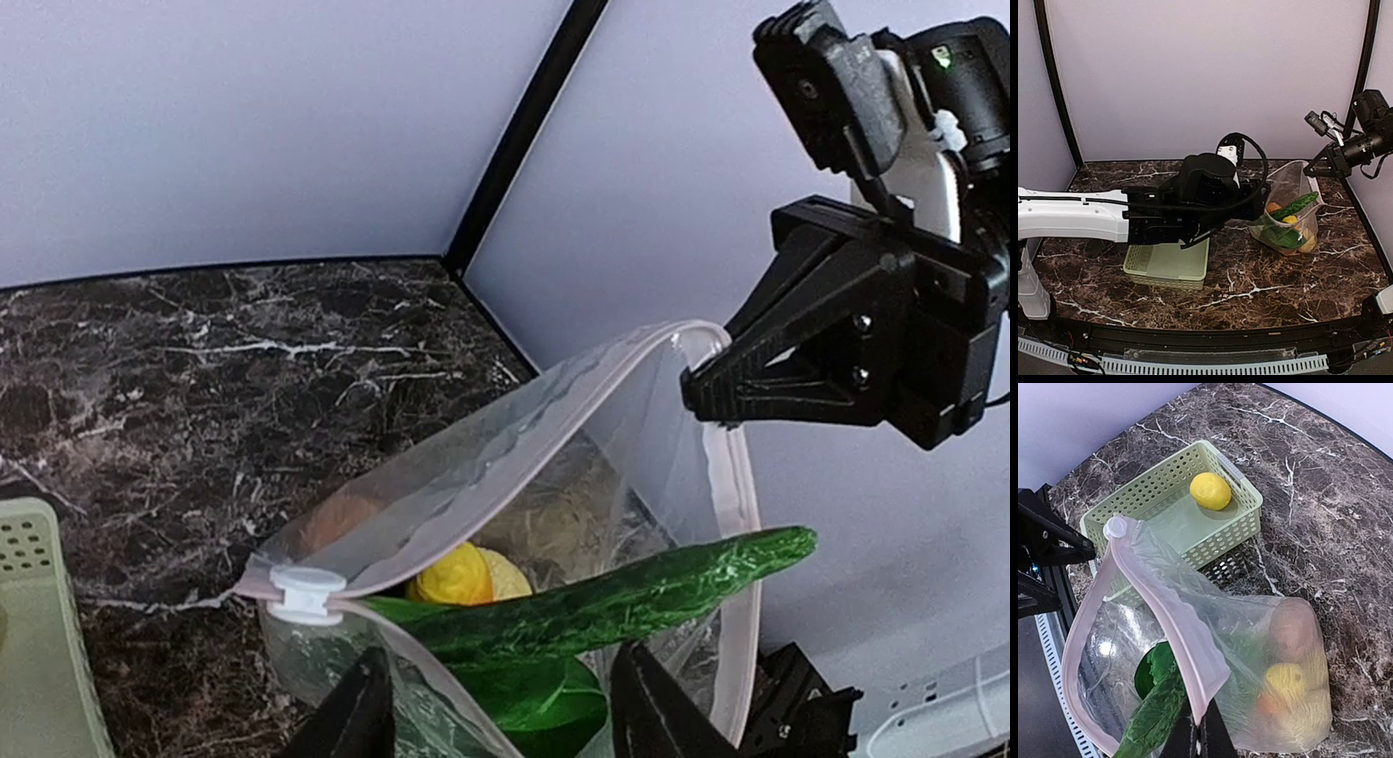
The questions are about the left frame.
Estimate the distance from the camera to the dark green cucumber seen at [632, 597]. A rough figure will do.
roughly 17 cm
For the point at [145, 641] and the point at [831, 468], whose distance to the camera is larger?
the point at [831, 468]
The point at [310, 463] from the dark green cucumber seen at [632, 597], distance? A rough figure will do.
roughly 34 cm
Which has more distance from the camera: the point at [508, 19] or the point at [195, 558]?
the point at [508, 19]
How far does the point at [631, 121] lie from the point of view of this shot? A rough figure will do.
roughly 60 cm
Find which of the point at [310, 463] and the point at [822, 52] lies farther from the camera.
the point at [310, 463]
